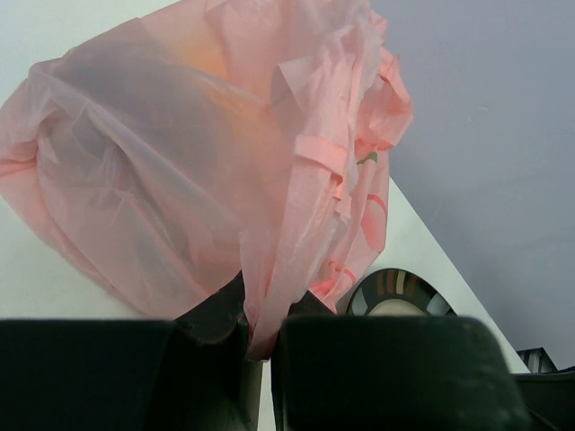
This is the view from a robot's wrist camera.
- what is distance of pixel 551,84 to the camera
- Maybe 16.2 in.
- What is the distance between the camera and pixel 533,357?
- Estimated at 22.0 in.
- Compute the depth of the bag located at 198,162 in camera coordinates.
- 9.0 in, roughly.
